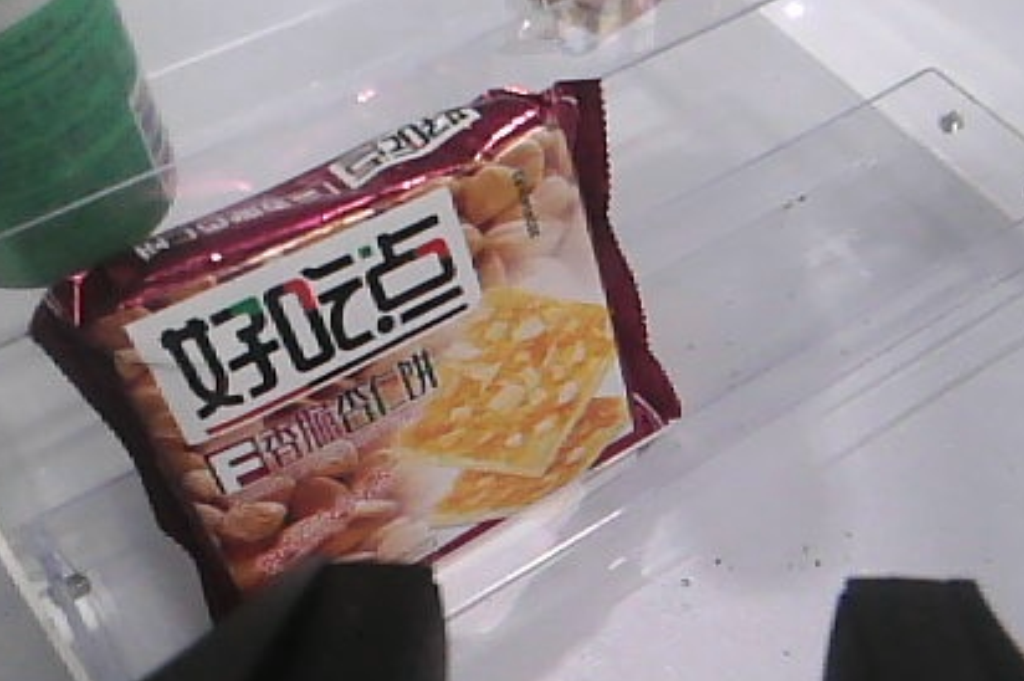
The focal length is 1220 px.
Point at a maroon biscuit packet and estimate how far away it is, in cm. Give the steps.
Position in the image: (384, 351)
Opposite edges: (138, 467), (619, 253)
Apparent size = sqrt((619 - 138)**2 + (467 - 253)**2) = 526 px
Real size ~ 13.6 cm
Distance from the camera = focal length * real size / apparent size = 1220 * 13.6 / 526 = 31.5 cm
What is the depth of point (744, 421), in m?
0.406
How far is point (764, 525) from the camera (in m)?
0.382
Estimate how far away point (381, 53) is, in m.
0.519
